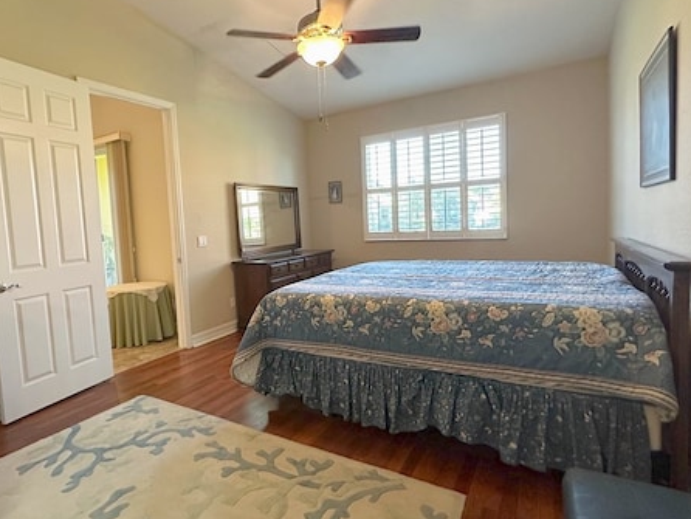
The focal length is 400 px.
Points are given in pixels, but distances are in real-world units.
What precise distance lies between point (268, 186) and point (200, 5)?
209 cm

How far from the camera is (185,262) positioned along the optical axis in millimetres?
3738

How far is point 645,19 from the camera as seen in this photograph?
8.29 feet

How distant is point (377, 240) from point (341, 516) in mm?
3980

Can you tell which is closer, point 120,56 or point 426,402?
point 426,402

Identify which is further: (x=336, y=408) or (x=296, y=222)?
(x=296, y=222)

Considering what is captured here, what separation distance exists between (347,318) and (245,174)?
111 inches

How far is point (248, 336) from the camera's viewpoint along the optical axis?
248 centimetres

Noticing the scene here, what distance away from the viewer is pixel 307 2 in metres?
3.08

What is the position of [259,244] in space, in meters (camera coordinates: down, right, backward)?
(-0.19, -1.05, -4.68)

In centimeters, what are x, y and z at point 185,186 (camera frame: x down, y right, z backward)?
(-71, -158, -370)

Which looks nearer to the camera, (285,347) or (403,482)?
(403,482)

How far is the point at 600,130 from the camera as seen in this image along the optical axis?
14.3 ft

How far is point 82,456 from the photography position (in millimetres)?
1978

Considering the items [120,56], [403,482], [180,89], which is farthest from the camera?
[180,89]

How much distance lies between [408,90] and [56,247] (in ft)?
13.0

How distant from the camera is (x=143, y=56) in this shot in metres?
3.27

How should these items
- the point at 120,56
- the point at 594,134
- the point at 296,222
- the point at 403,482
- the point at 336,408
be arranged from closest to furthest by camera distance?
1. the point at 403,482
2. the point at 336,408
3. the point at 120,56
4. the point at 594,134
5. the point at 296,222

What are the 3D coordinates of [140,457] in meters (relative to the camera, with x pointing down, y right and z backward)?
(1.03, -1.07, -1.98)

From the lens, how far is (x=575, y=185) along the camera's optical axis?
4483mm

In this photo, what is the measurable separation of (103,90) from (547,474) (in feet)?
12.5

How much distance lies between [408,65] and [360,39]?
81.4 inches

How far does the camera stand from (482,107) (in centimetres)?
469
